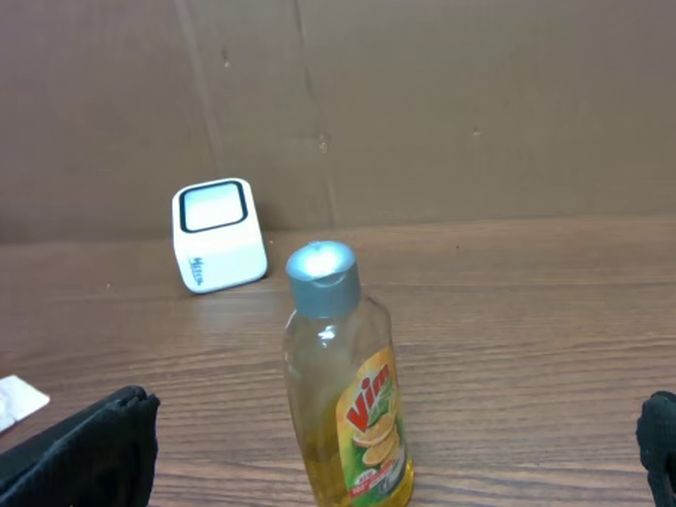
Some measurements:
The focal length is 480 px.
Q1. In order to align with the bottle near x=340, y=357, should the arm translate left or right?
A1. left

Q2. Project the fingertip-to-bottle near x=340, y=357 vector onto the approach axis: how long is it, in mm?
A2. ~107 millimeters

